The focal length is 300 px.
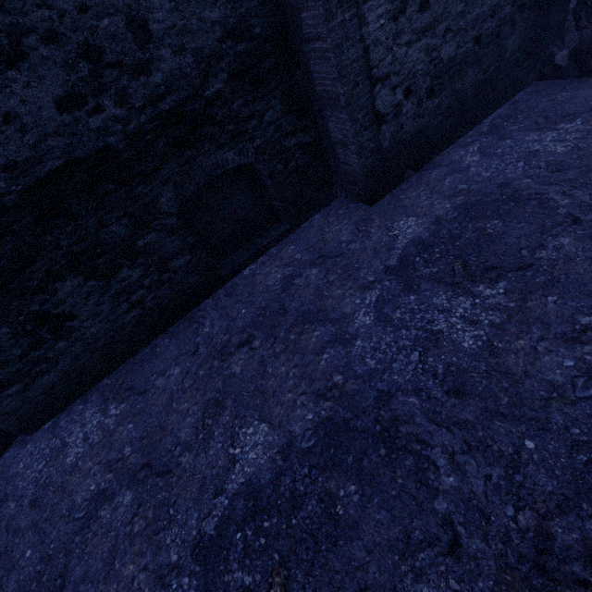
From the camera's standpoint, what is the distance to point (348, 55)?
11.5 feet

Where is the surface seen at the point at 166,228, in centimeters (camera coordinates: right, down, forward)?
(-174, -90, 398)

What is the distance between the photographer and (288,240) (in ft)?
16.5

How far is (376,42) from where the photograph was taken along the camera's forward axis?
3.59m

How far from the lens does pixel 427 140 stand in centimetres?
474

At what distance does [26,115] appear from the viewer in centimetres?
282

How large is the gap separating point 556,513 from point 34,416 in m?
5.72

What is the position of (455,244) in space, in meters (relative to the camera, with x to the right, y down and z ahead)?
(1.92, -0.62, 3.56)

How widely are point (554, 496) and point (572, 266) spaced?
2069 mm

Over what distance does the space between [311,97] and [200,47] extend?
1.59m

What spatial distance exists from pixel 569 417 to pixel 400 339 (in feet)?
4.38

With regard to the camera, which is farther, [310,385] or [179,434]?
[179,434]

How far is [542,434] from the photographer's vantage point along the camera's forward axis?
2088 mm

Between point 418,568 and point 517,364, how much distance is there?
1.66m

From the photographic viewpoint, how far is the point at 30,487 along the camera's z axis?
3.57 meters

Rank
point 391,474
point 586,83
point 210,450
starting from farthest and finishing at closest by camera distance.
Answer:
point 586,83 → point 210,450 → point 391,474

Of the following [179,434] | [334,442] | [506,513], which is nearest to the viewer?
[506,513]

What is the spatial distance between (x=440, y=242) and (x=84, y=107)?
13.8ft

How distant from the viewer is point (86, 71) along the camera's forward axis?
2912mm

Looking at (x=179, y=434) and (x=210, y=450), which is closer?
(x=210, y=450)

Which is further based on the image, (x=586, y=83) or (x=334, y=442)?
(x=586, y=83)

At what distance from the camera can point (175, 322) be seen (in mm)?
4672

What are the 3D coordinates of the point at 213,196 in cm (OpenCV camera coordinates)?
(-127, -152, 452)
